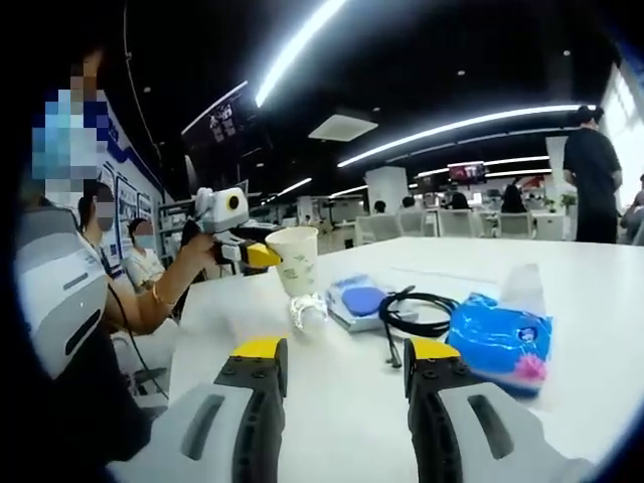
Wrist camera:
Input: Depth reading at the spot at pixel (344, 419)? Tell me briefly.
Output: About 0.14 meters.
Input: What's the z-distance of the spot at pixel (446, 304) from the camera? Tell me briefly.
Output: 0.32 meters, roughly.
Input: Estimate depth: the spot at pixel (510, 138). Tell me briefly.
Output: Somewhere near 3.47 meters.
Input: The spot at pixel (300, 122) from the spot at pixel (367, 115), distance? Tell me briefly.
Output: Straight line: 1.22 meters.
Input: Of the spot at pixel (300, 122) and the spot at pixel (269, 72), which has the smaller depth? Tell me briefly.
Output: Should be the spot at pixel (269, 72).
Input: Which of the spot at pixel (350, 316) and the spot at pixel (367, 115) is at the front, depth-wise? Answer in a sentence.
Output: The spot at pixel (350, 316) is nearer the lens.
